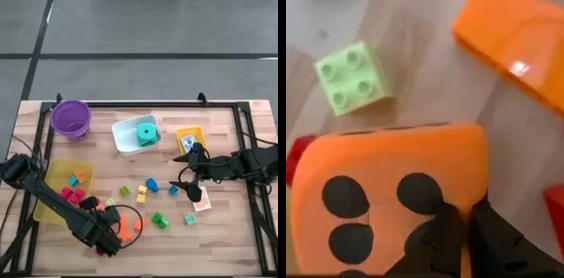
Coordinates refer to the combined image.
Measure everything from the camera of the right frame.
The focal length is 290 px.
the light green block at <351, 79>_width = 0.035 m.
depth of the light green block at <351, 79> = 0.154 m.
